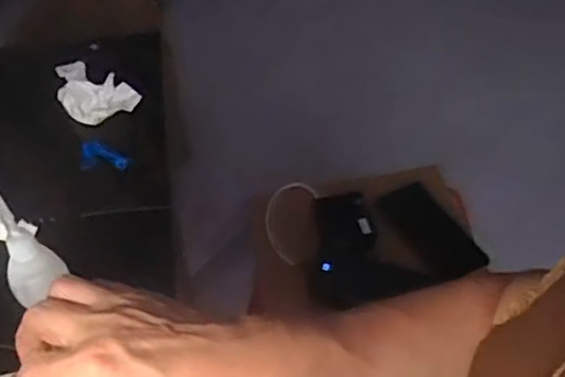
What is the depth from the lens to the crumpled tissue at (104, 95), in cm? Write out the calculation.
Edges: (55, 68), (141, 99)
Physical span parallel to the image plane ≈ 7.6 cm
Apparent span = √((141 - 55)² + (99 - 68)²) = 91 px
Focal length ≈ 660 px
Distance from the camera = focal length · physical span / apparent span = 660 · 7.6 / 91 = 55.1 cm
